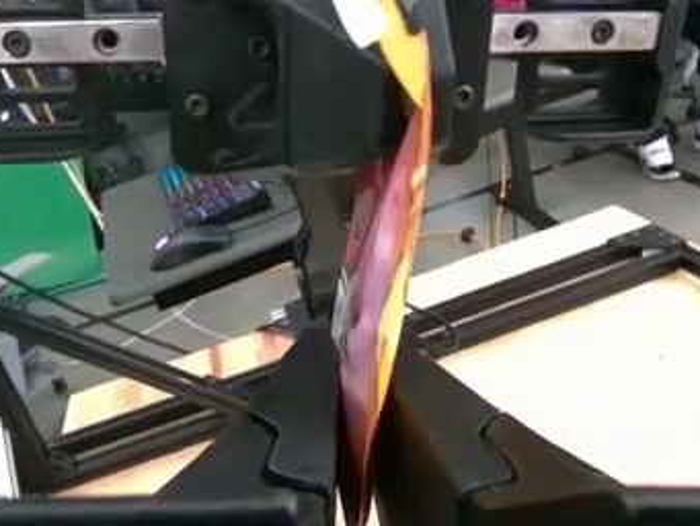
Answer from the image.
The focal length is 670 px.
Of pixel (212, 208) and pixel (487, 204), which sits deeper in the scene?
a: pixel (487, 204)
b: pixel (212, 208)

a

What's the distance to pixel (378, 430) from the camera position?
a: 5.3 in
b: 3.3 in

b

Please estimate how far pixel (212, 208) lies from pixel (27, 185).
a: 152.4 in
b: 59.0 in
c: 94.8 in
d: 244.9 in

c

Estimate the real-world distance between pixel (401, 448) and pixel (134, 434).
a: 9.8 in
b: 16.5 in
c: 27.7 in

c

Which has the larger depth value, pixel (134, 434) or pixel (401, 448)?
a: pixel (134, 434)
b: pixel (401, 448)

a

